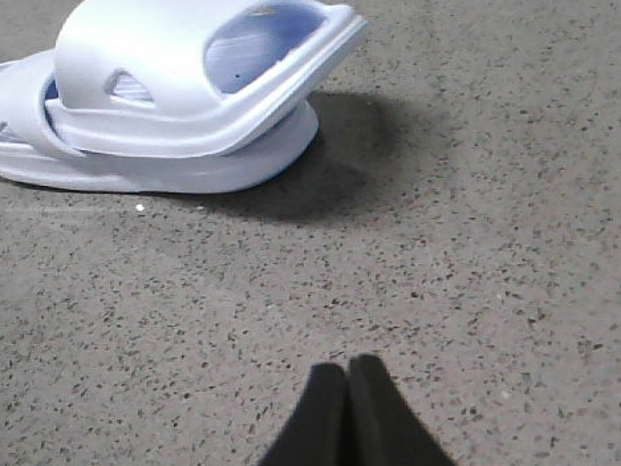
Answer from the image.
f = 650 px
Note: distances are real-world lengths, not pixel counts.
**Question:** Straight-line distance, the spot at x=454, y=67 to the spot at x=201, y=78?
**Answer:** 163 mm.

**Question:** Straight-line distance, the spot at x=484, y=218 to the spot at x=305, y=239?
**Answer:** 79 mm.

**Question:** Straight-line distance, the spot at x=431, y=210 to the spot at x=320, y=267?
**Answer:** 55 mm.

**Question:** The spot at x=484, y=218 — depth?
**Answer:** 267 mm.

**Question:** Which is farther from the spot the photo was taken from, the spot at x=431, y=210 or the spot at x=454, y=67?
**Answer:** The spot at x=454, y=67.

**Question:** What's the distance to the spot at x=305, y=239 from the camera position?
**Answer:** 290 mm.

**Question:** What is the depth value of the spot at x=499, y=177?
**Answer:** 282 mm.

